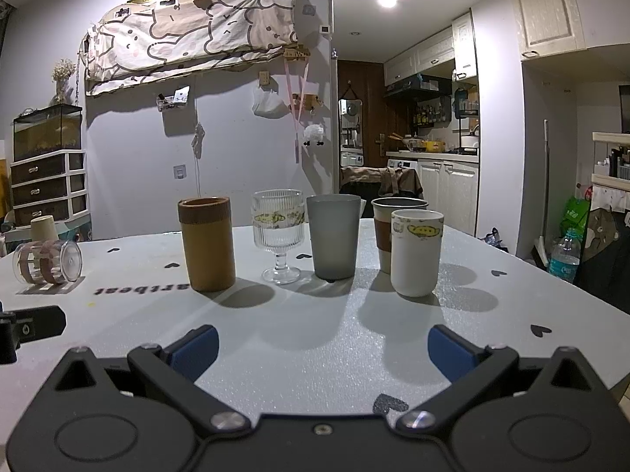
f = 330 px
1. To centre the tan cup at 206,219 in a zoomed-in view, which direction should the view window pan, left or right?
left
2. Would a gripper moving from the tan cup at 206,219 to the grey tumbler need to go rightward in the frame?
yes
